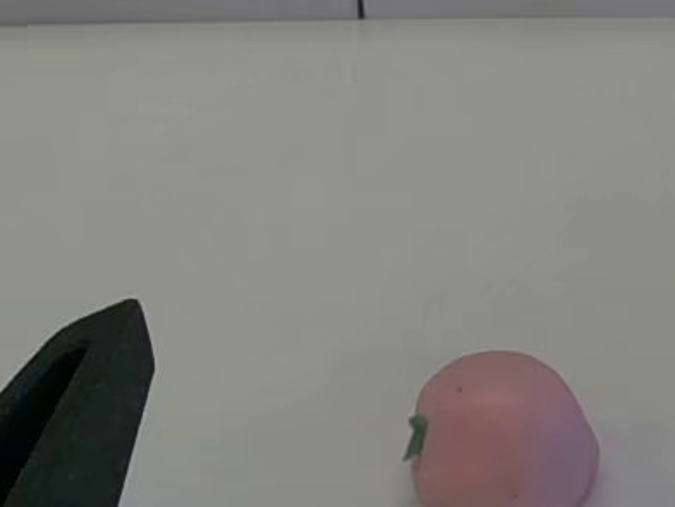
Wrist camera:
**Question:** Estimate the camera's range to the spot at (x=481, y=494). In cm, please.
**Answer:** 33.9

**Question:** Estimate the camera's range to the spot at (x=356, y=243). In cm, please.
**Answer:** 51.9

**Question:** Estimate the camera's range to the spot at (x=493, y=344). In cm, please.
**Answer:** 44.4

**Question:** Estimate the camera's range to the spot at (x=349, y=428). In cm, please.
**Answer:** 41.1

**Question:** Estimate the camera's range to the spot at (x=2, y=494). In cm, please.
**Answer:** 9.7

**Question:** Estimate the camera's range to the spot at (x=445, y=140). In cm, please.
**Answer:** 59.5

